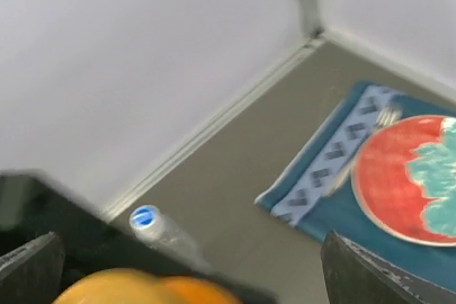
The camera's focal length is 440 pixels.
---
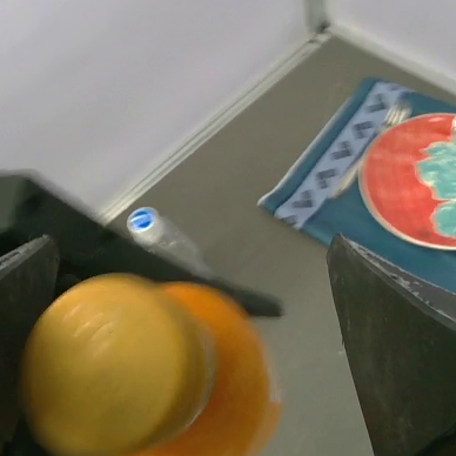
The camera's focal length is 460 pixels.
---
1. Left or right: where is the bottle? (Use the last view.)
left
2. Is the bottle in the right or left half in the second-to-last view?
left
